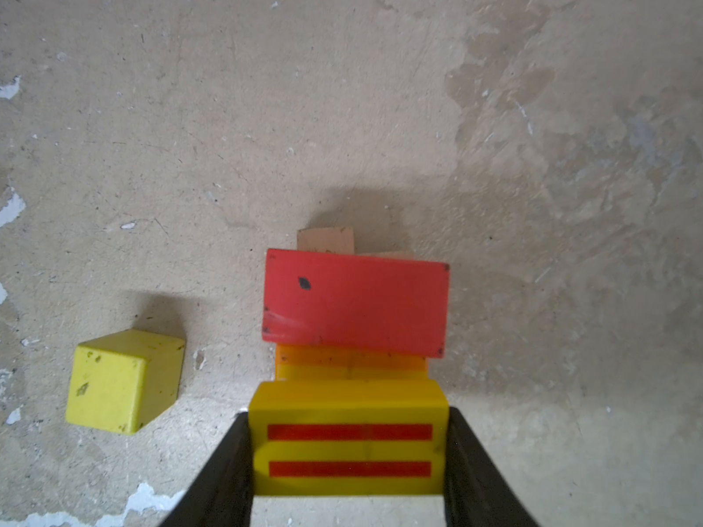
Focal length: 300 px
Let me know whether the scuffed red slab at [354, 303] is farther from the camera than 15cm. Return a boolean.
False
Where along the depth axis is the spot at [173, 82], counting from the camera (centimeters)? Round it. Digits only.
14
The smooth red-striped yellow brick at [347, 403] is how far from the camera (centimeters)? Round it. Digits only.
8
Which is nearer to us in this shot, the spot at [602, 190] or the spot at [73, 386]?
spot at [73, 386]
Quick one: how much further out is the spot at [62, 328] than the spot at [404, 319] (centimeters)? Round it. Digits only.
5
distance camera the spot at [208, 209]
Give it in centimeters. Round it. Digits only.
14
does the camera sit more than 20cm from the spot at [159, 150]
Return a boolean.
False
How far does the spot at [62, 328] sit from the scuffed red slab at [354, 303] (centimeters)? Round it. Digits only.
15
